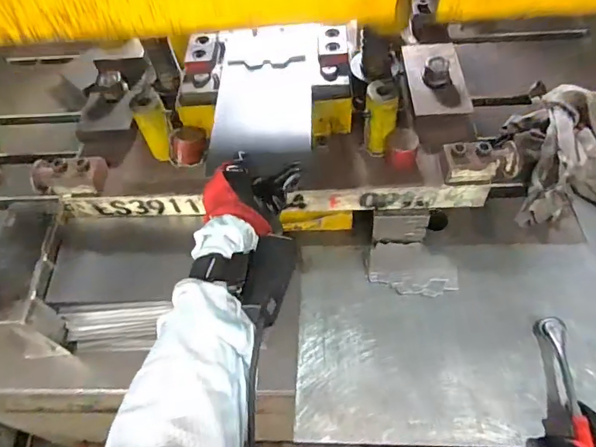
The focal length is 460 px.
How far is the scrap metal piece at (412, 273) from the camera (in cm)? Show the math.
Endpoints: (367, 270), (457, 270)
Real size ≈ 12.7 cm
Size in pixels = 457 − 367 = 90 px
Depth = focal length × real size ÷ size in pixels = 460 × 12.7 ÷ 90 = 64.9 cm
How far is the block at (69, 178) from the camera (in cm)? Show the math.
Endpoints: (30, 177), (108, 174)
Real size ≈ 10.4 cm
Size in pixels = √((108 − 30)² + (177 − 174)²) = 78 px
Depth = focal length × real size ÷ size in pixels = 460 × 10.4 ÷ 78 = 61.3 cm
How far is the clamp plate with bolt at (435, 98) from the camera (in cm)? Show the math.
Endpoints: (429, 44), (444, 115)
Real size ≈ 10.3 cm
Size in pixels = √((444 − 429)² + (115 − 44)²) = 73 px
Depth = focal length × real size ÷ size in pixels = 460 × 10.3 ÷ 73 = 64.9 cm
